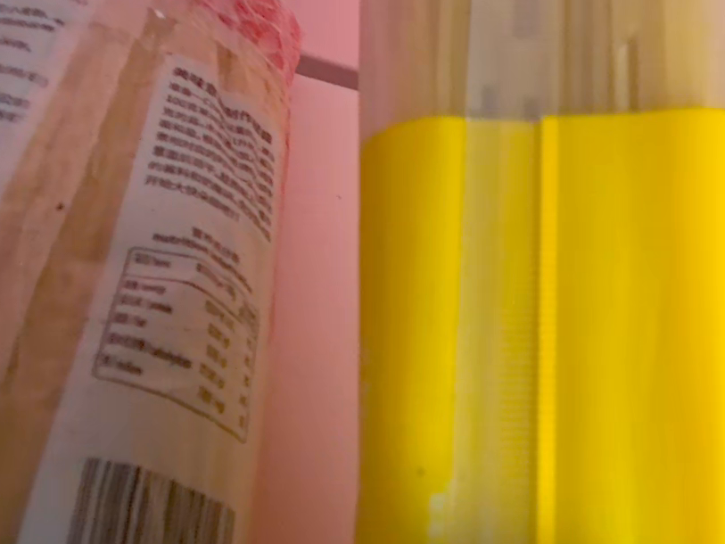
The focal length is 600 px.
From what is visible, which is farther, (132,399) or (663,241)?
(132,399)

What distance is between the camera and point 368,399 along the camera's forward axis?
7.3 cm

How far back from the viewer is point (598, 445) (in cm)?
6.2

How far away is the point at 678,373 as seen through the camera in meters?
0.06

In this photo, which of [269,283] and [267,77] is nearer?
[269,283]

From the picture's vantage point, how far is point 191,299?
13.1cm

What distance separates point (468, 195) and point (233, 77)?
12.3 centimetres

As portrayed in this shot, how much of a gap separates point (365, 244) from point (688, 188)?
0.04 meters

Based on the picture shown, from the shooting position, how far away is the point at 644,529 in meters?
0.06

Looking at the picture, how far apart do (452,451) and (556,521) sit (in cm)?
1.4

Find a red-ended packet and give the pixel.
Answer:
[7, 444]

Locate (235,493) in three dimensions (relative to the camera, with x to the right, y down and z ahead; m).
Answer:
(-0.022, 0.039, 0.121)

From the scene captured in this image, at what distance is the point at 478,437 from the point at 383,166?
33mm

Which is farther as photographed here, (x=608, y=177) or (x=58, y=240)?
(x=58, y=240)

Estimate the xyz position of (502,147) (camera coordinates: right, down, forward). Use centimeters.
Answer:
(1.7, -1.4, 7.1)

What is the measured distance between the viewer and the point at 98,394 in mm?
112

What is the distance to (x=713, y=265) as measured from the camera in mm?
61

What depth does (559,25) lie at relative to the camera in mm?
72
